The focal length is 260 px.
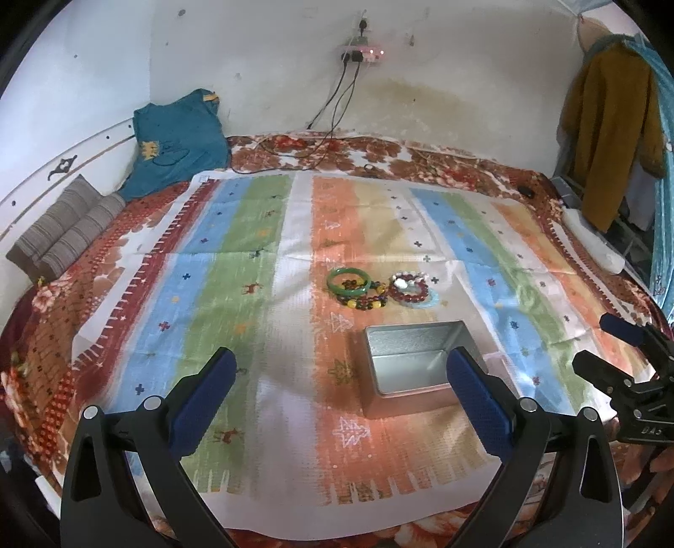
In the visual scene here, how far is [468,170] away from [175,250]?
1.089 metres

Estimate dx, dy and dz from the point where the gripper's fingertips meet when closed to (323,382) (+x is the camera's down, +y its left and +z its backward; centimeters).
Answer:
(9.4, 2.2, -17.1)

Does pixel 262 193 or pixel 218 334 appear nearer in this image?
pixel 218 334

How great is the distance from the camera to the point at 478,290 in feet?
1.528

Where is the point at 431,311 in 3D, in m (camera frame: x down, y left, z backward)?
(0.057, -0.153, -0.420)

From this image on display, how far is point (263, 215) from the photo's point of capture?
1.896ft

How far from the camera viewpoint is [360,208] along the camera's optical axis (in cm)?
65.0

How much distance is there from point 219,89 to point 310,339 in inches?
44.59

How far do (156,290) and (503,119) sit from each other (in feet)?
4.768

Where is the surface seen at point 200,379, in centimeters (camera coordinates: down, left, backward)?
(3.7, 5.2, -8.0)

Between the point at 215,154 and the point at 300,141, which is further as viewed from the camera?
the point at 300,141

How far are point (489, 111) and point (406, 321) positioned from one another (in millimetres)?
1137

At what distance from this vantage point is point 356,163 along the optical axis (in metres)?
0.884

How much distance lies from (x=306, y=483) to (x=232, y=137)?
46.17 inches

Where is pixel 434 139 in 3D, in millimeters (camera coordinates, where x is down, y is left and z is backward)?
(-632, -422, -1006)

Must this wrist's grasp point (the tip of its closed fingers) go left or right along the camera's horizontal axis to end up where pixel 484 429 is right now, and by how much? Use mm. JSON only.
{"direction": "right", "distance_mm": 50}

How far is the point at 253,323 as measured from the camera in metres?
0.355

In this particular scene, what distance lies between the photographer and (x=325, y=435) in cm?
24.8

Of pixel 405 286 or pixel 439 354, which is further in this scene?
pixel 405 286

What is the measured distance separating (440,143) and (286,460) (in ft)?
4.096

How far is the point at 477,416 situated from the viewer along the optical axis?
0.248 ft

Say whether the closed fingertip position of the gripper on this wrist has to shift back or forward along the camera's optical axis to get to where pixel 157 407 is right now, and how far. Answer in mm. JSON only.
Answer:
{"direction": "back", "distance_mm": 71}

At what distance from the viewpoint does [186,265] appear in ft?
1.405

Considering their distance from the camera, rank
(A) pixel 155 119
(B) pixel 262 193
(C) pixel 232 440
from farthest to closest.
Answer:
(A) pixel 155 119 > (B) pixel 262 193 > (C) pixel 232 440

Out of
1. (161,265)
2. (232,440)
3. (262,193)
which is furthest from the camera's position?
(262,193)

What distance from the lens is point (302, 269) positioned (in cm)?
45.5

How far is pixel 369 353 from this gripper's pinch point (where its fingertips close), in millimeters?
153
